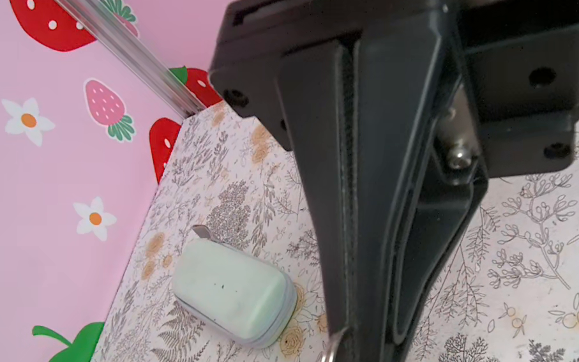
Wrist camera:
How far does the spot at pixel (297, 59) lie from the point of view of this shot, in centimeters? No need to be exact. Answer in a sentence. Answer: The estimated depth of the spot at pixel (297, 59) from the camera is 12 centimeters.
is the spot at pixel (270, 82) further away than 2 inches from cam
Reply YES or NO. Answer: YES
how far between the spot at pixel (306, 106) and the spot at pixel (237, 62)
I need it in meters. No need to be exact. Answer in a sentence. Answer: The spot at pixel (306, 106) and the spot at pixel (237, 62) sit about 0.03 meters from each other.
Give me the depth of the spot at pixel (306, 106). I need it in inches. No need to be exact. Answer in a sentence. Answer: Looking through the camera, the spot at pixel (306, 106) is about 4 inches away.
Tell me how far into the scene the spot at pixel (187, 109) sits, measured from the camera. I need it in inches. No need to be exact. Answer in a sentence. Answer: In camera coordinates, the spot at pixel (187, 109) has a depth of 35 inches.
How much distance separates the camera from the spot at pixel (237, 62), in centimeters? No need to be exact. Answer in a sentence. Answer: Measured from the camera, the spot at pixel (237, 62) is 13 centimeters away.
